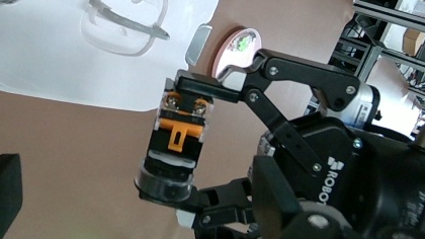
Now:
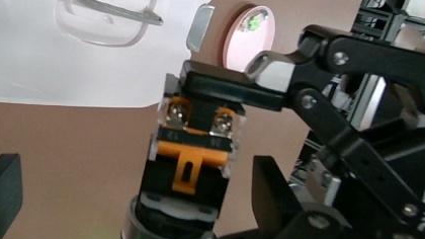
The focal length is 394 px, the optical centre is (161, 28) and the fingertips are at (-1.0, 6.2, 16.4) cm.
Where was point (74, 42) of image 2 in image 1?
[93, 48]
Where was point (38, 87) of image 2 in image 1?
[61, 85]
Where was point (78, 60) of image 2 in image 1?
[95, 64]
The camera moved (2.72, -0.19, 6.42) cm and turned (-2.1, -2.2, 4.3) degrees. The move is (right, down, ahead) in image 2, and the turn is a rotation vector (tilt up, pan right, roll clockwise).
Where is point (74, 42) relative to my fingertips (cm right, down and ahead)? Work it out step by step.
Same point in image 1: (93, 48)
Lens distortion: small
Corrected for the turn = (93, 48) rotated by (2.1, 2.2, -4.3) degrees = (110, 38)
Disparity in x = 110 − 74 = 36 px
Pixels from centre = 110 − 161 = -51 px
Depth = (focal length × move right − pixels from centre × move ahead) / disparity = (394 × 2.72 − (-51) × 6.42) / 36 = (1071.68 − (-327.42)) / 36 = 1399.1 / 36 = 38.9 cm
Right of the camera = (x − centre x) × depth / focal length = (74 − 161) × 38.9 / 394 = -8.6 cm
Down from the camera = (y − centre y) × depth / focal length = (42 − 28) × 38.9 / 394 = 1.4 cm
Offset = (right, down, depth) − fingertips = (-8.6, 1.4, 38.9) − (-1.0, 6.2, 16.4) = (-7.6, -4.8, 22.5) cm
Between the fingers? no
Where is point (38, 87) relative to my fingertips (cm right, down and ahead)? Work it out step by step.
Same point in image 1: (61, 85)
Lens distortion: small
Corrected for the turn = (61, 85) rotated by (2.1, 2.2, -4.3) degrees = (81, 77)
Disparity in x = 81 − 38 = 43 px
Pixels from centre = 81 − 161 = -80 px
Depth = (focal length × move right − pixels from centre × move ahead) / disparity = (394 × 2.72 − (-80) × 6.42) / 43 = (1071.68 − (-513.6)) / 43 = 1585.28 / 43 = 36.9 cm
Right of the camera = (x − centre x) × depth / focal length = (38 − 161) × 36.9 / 394 = -11.5 cm
Down from the camera = (y − centre y) × depth / focal length = (87 − 28) × 36.9 / 394 = 5.5 cm
Offset = (right, down, depth) − fingertips = (-11.5, 5.5, 36.9) − (-1.0, 6.2, 16.4) = (-10.5, -0.7, 20.5) cm
Between the fingers? no
